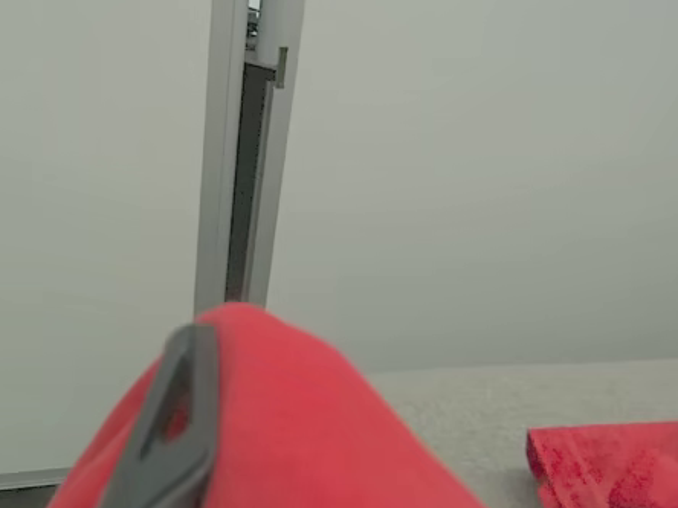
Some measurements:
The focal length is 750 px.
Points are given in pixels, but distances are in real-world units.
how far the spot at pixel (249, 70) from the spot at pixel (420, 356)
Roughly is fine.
The segment joining the spot at pixel (249, 70) and the spot at pixel (420, 356) has a length of 36 cm.
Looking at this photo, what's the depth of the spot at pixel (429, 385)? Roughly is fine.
The z-distance from the camera to the spot at pixel (429, 385) is 46 cm.
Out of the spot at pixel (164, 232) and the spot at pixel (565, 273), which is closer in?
Between the spot at pixel (164, 232) and the spot at pixel (565, 273), the one that comes first in depth is the spot at pixel (164, 232).
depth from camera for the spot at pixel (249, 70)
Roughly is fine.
The distance from the camera to the spot at pixel (249, 70) is 64 cm.
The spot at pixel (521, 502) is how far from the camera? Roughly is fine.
The distance from the camera to the spot at pixel (521, 502) is 34 cm.
